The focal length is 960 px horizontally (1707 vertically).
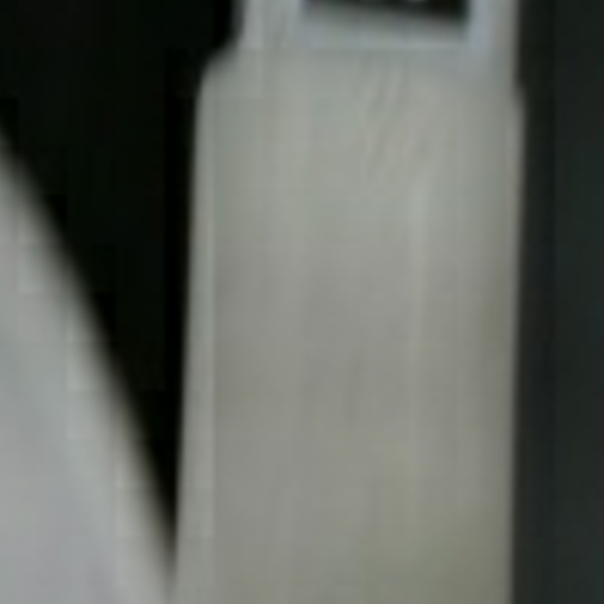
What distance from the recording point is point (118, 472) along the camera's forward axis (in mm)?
136

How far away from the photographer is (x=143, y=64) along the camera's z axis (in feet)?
0.470

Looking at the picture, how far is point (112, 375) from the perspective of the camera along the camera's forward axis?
145 mm

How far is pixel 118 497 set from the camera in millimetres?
136

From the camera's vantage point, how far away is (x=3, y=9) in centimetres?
13.9

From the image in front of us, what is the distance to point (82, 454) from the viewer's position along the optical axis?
0.137 meters

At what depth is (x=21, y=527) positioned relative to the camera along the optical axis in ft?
0.470

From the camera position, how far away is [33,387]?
13.9 centimetres

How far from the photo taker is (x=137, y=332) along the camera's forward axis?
0.145 metres

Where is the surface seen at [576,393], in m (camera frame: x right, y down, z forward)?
(0.043, 0.008, 0.157)

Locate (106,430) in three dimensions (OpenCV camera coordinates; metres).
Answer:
(-0.028, 0.010, 0.136)

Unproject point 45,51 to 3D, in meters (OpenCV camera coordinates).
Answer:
(-0.038, -0.021, 0.141)
